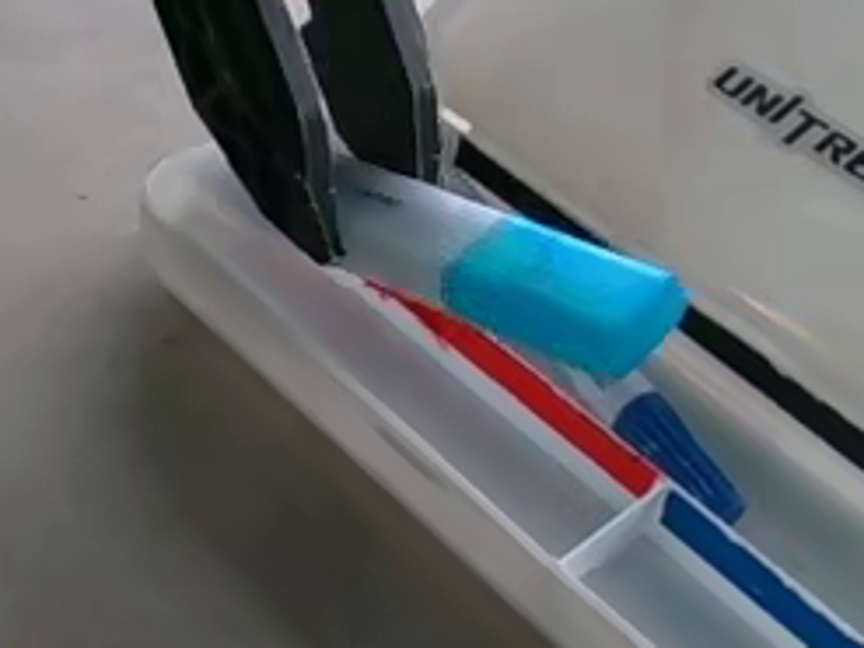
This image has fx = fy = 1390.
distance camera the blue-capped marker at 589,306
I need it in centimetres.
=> 24.9 cm
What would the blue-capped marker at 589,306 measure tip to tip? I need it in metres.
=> 0.068 m
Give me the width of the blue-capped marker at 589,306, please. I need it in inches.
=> 0.9 in
